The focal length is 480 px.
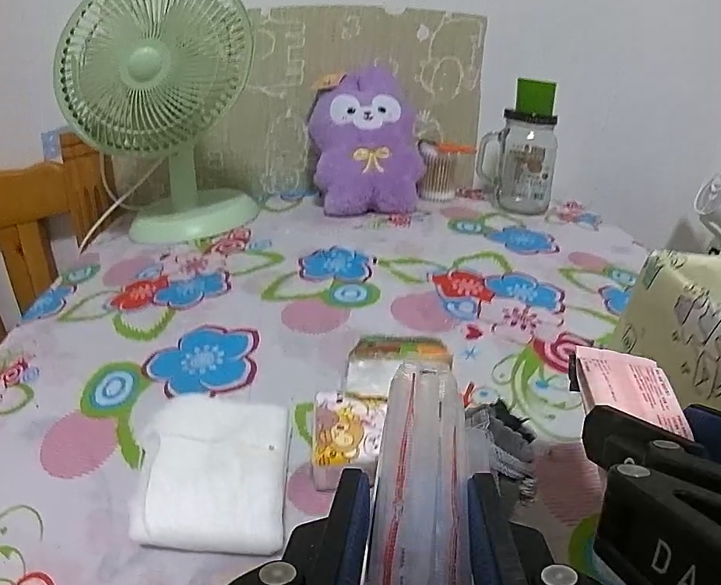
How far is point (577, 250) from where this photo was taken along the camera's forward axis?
510 mm

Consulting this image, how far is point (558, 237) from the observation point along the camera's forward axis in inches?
21.42

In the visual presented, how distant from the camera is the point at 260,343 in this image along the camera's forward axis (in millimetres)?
339

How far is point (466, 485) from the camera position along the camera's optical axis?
0.106 meters

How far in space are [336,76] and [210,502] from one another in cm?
58.7

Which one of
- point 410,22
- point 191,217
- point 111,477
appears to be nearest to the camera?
point 111,477

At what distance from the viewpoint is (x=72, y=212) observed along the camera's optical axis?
63.3 cm

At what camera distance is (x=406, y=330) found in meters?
0.351

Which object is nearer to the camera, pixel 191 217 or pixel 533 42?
pixel 191 217

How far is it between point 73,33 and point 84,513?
17.87 inches

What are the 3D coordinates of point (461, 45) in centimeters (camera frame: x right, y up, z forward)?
(14.0, 37.8, 64.5)

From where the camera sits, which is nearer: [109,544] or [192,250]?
[109,544]

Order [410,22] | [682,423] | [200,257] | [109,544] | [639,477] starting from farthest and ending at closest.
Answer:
1. [410,22]
2. [200,257]
3. [109,544]
4. [682,423]
5. [639,477]

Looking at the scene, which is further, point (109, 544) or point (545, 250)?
point (545, 250)

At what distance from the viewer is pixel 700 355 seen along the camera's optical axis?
0.602 feet

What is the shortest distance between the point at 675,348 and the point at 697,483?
16.3 centimetres

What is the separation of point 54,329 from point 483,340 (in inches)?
14.36

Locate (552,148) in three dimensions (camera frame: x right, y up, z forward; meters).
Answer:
(0.247, 0.199, 0.582)

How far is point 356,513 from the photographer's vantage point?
3.70 inches

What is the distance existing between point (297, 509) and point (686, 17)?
3.157 feet

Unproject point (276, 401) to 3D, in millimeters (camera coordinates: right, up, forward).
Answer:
(-51, -64, 281)

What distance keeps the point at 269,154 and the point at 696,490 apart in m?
0.701

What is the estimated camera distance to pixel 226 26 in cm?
42.2
